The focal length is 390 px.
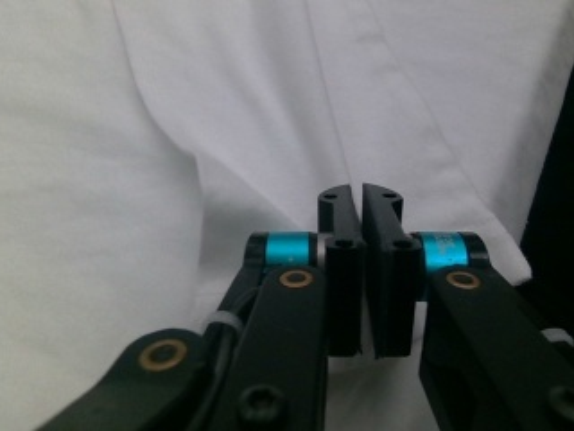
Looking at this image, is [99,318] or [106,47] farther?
[106,47]

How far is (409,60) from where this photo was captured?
0.16m

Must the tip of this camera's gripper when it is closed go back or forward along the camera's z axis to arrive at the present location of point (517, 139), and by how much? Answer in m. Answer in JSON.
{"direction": "forward", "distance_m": 0.025}

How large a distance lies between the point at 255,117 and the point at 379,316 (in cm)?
9.3

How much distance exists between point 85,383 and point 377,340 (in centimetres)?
7.7

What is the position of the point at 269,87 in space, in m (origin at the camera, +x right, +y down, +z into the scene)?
(-0.006, -0.050, 0.153)

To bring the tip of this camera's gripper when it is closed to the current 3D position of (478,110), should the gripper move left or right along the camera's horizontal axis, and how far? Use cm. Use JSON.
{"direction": "right", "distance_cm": 5.4}

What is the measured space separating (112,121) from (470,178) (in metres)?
0.13

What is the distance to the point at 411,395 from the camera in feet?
0.28

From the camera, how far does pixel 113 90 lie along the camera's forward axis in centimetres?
15.8

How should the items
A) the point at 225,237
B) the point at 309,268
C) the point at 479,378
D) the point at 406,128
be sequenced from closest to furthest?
the point at 479,378, the point at 309,268, the point at 225,237, the point at 406,128

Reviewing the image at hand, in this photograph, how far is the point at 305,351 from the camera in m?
0.06

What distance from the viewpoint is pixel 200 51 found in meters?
0.17

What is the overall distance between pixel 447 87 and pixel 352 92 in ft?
0.13

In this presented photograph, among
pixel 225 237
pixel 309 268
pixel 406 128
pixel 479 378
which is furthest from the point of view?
pixel 406 128

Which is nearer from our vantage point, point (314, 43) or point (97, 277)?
point (97, 277)

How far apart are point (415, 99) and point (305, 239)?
9.1 centimetres

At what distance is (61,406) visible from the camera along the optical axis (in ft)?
0.34

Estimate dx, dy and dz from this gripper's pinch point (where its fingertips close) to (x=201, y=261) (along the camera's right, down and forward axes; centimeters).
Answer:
(-4.5, 0.6, 0.5)

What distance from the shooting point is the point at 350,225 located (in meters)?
0.09

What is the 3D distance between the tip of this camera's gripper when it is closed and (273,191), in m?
0.03

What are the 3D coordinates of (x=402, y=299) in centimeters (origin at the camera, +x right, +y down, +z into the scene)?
(2.4, 1.7, 7.7)

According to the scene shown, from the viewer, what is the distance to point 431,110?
0.15 meters

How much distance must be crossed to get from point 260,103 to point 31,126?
0.08 meters

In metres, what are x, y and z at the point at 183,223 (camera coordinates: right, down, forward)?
(-0.032, 0.003, 0.126)

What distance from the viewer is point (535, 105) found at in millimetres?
146

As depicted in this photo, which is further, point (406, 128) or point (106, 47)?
point (106, 47)
